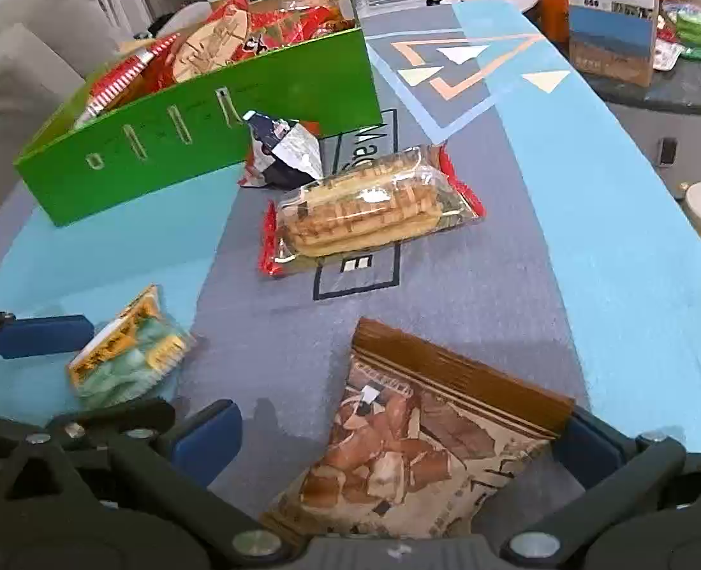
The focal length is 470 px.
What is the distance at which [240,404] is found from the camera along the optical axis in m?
0.18

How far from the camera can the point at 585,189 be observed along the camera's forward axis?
20.9 centimetres

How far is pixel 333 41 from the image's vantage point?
25.2 centimetres

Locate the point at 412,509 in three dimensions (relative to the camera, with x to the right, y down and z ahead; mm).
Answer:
(14, 56, 108)

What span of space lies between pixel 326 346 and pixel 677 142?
0.71 meters

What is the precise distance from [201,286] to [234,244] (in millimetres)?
31

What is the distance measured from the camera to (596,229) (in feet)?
0.62

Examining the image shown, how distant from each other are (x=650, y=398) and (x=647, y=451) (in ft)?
0.25

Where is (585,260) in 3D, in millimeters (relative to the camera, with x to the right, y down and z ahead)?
(98, -11, 181)

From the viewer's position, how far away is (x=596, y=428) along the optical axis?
9.6 cm

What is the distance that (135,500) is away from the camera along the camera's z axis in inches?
2.93

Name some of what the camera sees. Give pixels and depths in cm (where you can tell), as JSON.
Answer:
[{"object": "clear biscuit pack", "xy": [365, 210]}, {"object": "dark crumpled packet", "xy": [281, 149], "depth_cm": 24.2}, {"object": "brown nut packet", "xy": [422, 442], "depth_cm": 11.9}]

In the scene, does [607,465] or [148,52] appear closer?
[607,465]

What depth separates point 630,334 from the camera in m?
0.15

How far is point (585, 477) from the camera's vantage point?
3.84 inches

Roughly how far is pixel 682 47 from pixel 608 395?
85.1 centimetres

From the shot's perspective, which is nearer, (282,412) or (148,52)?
(282,412)

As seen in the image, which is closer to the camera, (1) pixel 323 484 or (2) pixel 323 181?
(1) pixel 323 484
